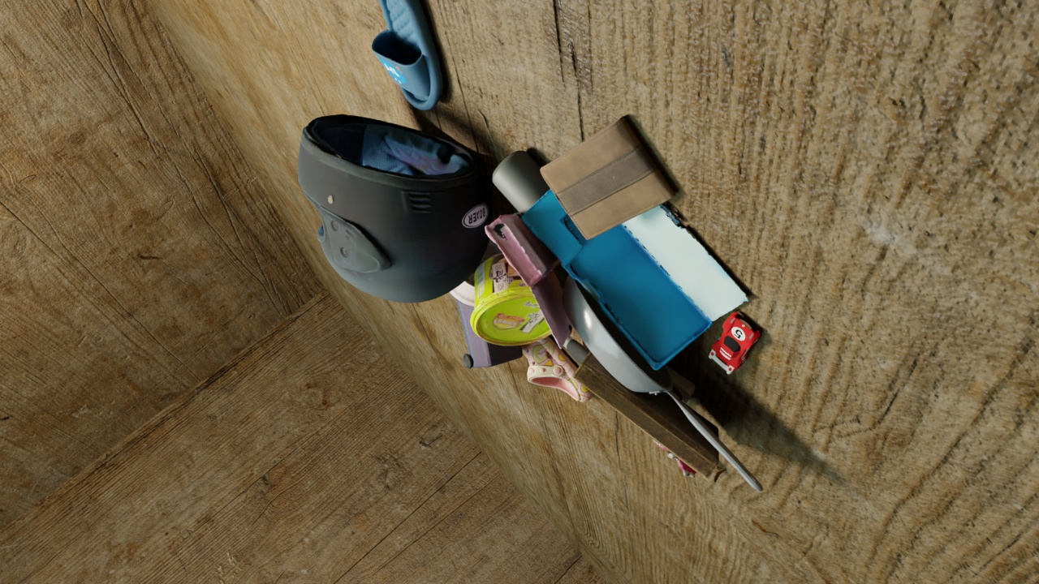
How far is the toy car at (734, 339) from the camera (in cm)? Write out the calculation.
Edge pixels: (747, 320), (719, 366)
Actual span ≈ 6.1 cm
Span in the image = √((747 - 719)² + (366 - 320)²) = 54 px
Focal length ≈ 740 px
Depth = focal length · actual span / span in the image = 740 · 6.1 / 54 = 83.6 cm
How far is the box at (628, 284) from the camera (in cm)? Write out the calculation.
Edge pixels: (549, 190), (688, 346)
Actual span ≈ 24.0 cm
Span in the image = √((688 - 549)² + (346 - 190)²) = 209 px
Depth = focal length · actual span / span in the image = 740 · 24.0 / 209 = 85.0 cm
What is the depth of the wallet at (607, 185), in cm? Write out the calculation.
Edge pixels: (564, 209), (652, 154)
Actual span ≈ 11.0 cm
Span in the image = √((652 - 564)² + (209 - 154)²) = 104 px
Depth = focal length · actual span / span in the image = 740 · 11.0 / 104 = 78.3 cm
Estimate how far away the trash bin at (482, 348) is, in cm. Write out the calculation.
Edge pixels: (469, 305), (469, 369)
Actual span ≈ 11.7 cm
Span in the image = 369 - 305 = 64 px
Depth = focal length · actual span / span in the image = 740 · 11.7 / 64 = 135.3 cm
